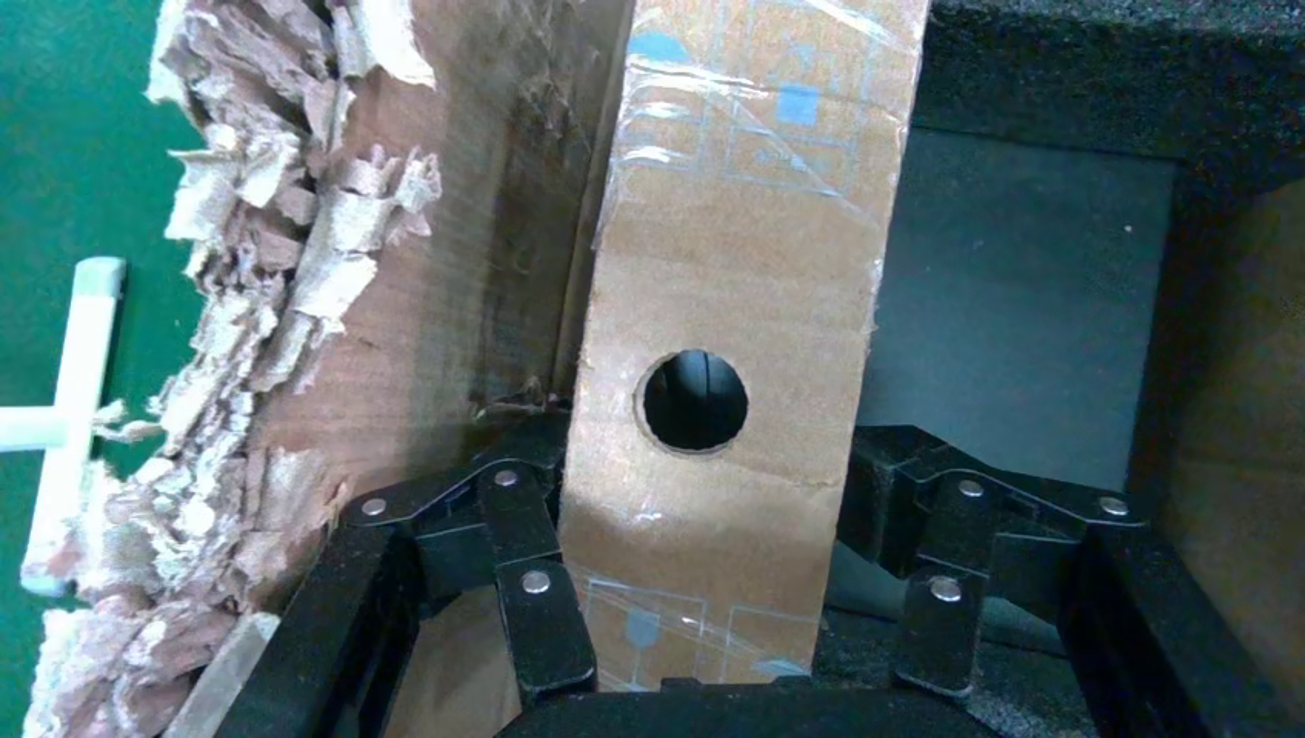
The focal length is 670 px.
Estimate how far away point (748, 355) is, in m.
0.122
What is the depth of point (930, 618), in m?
0.086
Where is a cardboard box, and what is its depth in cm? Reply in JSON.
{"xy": [768, 93], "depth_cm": 11.8}
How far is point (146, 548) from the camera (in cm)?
8.9
